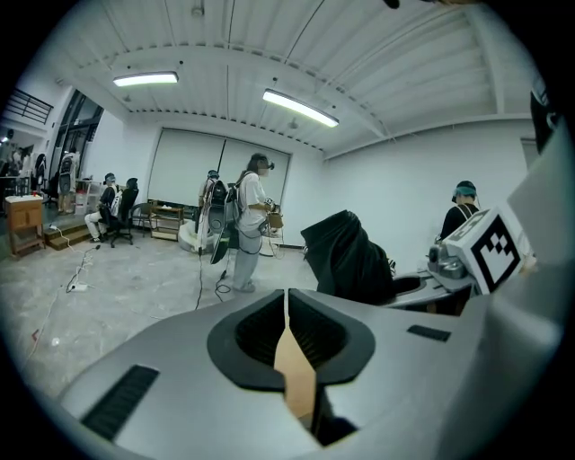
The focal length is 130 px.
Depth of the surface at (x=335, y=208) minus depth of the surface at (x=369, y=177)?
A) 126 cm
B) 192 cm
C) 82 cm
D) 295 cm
C)
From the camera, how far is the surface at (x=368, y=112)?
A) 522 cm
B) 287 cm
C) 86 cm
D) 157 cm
D)
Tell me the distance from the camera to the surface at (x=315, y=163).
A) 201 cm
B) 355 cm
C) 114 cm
B)
